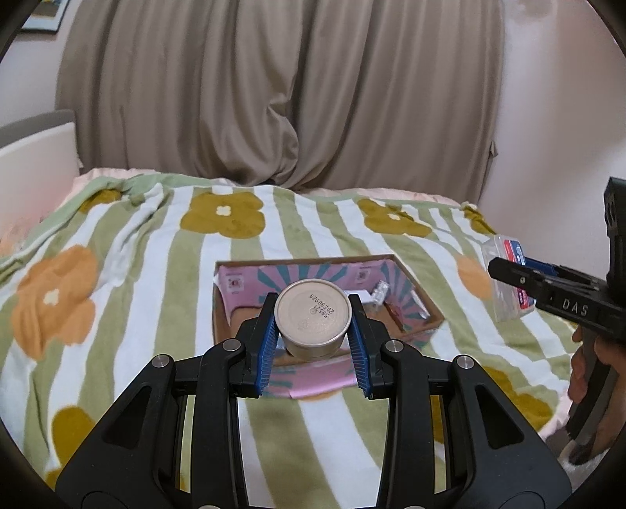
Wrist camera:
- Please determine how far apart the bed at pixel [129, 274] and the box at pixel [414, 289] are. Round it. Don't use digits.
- Fifty-six centimetres
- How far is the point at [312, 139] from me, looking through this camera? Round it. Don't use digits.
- Eighty-seven centimetres
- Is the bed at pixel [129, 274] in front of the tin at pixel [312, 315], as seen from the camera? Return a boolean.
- False
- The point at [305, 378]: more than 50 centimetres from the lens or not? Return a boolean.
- False
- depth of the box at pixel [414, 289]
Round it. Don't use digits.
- Thirty-seven centimetres
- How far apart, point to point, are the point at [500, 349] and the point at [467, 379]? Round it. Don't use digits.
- Fifty-three centimetres
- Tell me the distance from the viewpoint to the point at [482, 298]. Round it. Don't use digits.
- Forty-seven centimetres
